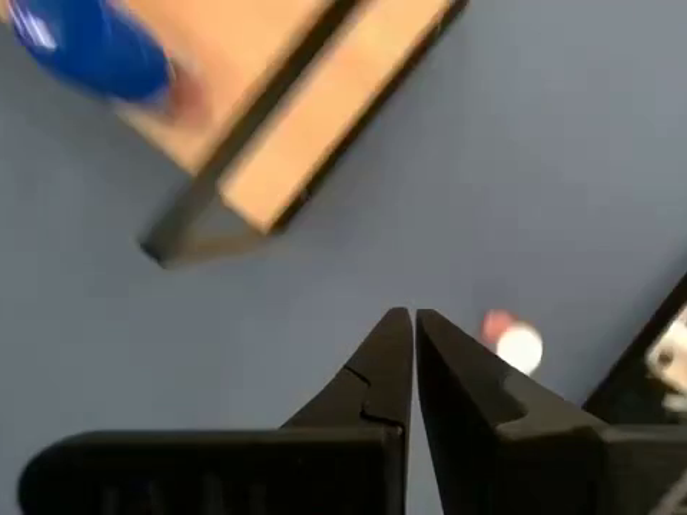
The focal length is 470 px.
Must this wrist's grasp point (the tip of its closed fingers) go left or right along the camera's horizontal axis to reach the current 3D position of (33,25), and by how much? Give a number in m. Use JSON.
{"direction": "left", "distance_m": 0.137}

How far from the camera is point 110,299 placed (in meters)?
0.35

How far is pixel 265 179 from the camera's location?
0.911ft

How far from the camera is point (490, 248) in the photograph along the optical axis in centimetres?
31.7

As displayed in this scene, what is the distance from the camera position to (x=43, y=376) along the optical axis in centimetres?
36.1

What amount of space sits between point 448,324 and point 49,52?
187mm

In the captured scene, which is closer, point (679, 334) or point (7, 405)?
point (679, 334)

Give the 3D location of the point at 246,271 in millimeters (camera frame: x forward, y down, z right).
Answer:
(335, 10, -67)

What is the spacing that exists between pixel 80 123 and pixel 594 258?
370 mm

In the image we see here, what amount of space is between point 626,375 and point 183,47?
1.152 feet

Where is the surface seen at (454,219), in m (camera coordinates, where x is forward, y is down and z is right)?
(0.317, -0.026, 0.077)

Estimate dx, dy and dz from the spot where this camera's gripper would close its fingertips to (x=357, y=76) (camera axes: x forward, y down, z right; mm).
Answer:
(158, -121, -11)

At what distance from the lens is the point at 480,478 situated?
65mm

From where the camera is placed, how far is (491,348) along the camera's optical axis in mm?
318

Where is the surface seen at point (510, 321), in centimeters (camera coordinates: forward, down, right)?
(31.9, 4.5, 11.7)

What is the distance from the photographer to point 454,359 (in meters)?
0.08

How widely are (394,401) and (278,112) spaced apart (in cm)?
23.7

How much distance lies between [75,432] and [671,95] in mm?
486

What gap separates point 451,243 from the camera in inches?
12.57

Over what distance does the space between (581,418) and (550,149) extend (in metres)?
0.28

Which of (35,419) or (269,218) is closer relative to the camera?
(269,218)

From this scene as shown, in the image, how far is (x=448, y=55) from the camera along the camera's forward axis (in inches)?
12.07

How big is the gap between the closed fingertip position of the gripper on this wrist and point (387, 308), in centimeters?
22.2

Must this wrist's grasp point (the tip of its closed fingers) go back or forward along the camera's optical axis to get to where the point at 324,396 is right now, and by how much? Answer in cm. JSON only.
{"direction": "back", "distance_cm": 4.1}

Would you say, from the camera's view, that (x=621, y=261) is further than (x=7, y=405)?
No
